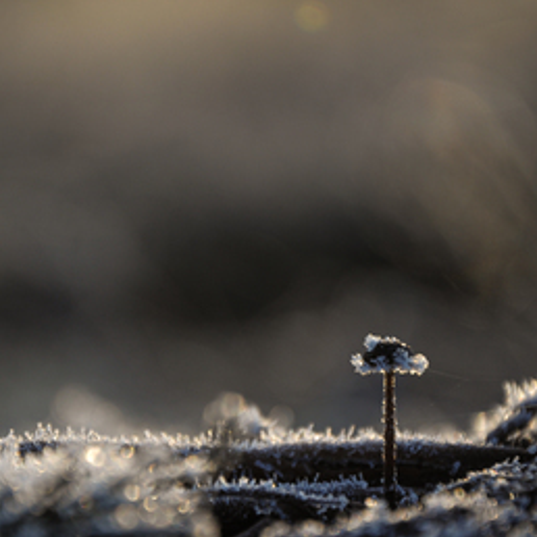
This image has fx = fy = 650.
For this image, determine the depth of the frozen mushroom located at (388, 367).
Close to 10.5 cm.

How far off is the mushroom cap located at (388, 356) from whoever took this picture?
10.6 cm or so.

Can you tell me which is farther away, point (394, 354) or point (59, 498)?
Looks like point (394, 354).

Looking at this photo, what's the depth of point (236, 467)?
Its depth is about 11.5 cm.

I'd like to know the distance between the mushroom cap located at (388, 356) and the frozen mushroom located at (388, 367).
0.2 cm

